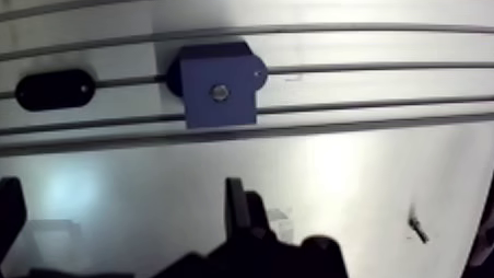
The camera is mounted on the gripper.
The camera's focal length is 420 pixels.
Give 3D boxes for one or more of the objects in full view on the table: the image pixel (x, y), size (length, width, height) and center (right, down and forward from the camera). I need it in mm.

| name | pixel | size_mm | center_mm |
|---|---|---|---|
| blue block | [220, 83] | [92, 81, 68] | [-22, -65, 454] |

